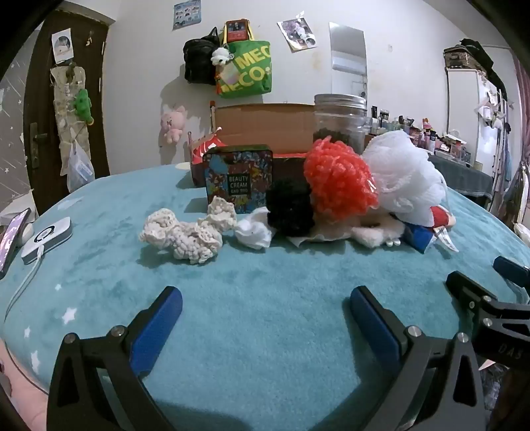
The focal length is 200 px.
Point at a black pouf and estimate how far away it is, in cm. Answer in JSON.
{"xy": [290, 207], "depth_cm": 14.1}
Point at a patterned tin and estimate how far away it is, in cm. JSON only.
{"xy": [238, 177], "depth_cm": 19.2}
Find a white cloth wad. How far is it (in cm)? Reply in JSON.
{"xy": [253, 229], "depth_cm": 14.8}
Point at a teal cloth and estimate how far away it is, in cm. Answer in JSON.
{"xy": [265, 292], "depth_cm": 11.6}
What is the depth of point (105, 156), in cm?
116.8
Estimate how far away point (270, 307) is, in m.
0.107
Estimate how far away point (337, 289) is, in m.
0.116
